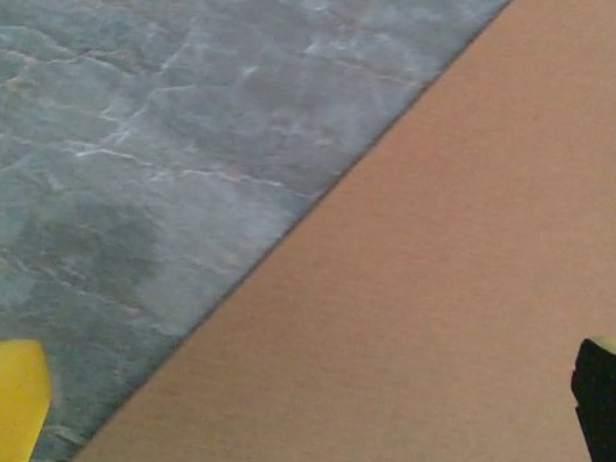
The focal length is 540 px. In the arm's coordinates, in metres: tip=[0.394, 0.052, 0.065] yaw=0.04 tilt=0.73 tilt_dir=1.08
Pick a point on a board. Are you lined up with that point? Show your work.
Board: at (486, 250)
Spot straight below the gripper: (232, 331)
Error right in the picture ≈ 0.082 m
Error up in the picture ≈ 0.020 m
Picture right, in the arm's axes = (cos(yaw), sin(yaw)) = (cos(0.04), sin(0.04)) = (0.999, 0.040)
Picture up, in the arm's axes = (-sin(yaw), cos(yaw)) = (-0.040, 0.999)
Move = error right · picture right + error up · picture up = 0.082 · (0.999, 0.040) + 0.020 · (-0.040, 0.999) = (0.081, 0.023) m
New position = tip + move = (0.394, 0.052) + (0.081, 0.023) = (0.475, 0.075) m
Length of the move = √(0.081² + 0.023²) = 0.084 m
Lined up (within 0.02 m)? 0.084 ≥ 0.02, so no
